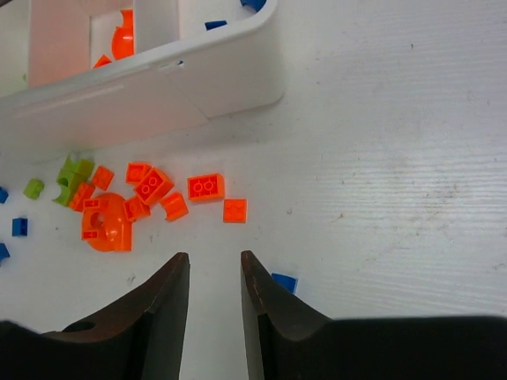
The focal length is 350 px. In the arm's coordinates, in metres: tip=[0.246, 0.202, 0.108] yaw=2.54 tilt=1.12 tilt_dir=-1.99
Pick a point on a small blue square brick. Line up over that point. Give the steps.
Small blue square brick: pixel (19, 225)
Spot straight below the gripper: (265, 269)
Offset right in the image ~ -0.214 m
Offset up in the image ~ 0.043 m
Image right, in the arm's axes = (cos(yaw), sin(yaw)) = (cos(2.54), sin(2.54)) = (-0.824, 0.566)
Image up, in the arm's axes = (-sin(yaw), cos(yaw)) = (-0.566, -0.824)
Move = offset right * image right + offset up * image up = -0.214 * (-0.824, 0.566) + 0.043 * (-0.566, -0.824) = (0.152, -0.157) m
Goal = tip + move = (0.246, 0.202) + (0.152, -0.157) = (0.398, 0.045) m
Distance to move = sqrt(0.152**2 + (-0.157)**2) = 0.219 m
Lined up before moving (within 0.02 m)? 0.219 >= 0.02, so no
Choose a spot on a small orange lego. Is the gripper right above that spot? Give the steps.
Small orange lego: pixel (235, 207)
Spot straight below the gripper: (265, 269)
Offset right in the image ~ -0.018 m
Offset up in the image ~ 0.042 m
Image right, in the arm's axes = (cos(yaw), sin(yaw)) = (cos(2.54), sin(2.54)) = (-0.824, 0.566)
Image up, in the arm's axes = (-sin(yaw), cos(yaw)) = (-0.566, -0.824)
Move = offset right * image right + offset up * image up = -0.018 * (-0.824, 0.566) + 0.042 * (-0.566, -0.824) = (-0.009, -0.045) m
Goal = tip + move = (0.246, 0.202) + (-0.009, -0.045) = (0.237, 0.157) m
Distance to move = sqrt((-0.009)**2 + (-0.045)**2) = 0.046 m
Lined up (within 0.02 m)? 0.046 >= 0.02, so no
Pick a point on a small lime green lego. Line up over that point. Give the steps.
Small lime green lego: pixel (35, 185)
Spot straight below the gripper: (265, 269)
Offset right in the image ~ -0.199 m
Offset up in the image ~ 0.077 m
Image right, in the arm's axes = (cos(yaw), sin(yaw)) = (cos(2.54), sin(2.54)) = (-0.824, 0.566)
Image up, in the arm's axes = (-sin(yaw), cos(yaw)) = (-0.566, -0.824)
Move = offset right * image right + offset up * image up = -0.199 * (-0.824, 0.566) + 0.077 * (-0.566, -0.824) = (0.120, -0.176) m
Goal = tip + move = (0.246, 0.202) + (0.120, -0.176) = (0.366, 0.026) m
Distance to move = sqrt(0.120**2 + (-0.176)**2) = 0.213 m
Lined up before moving (within 0.02 m)? 0.213 >= 0.02, so no
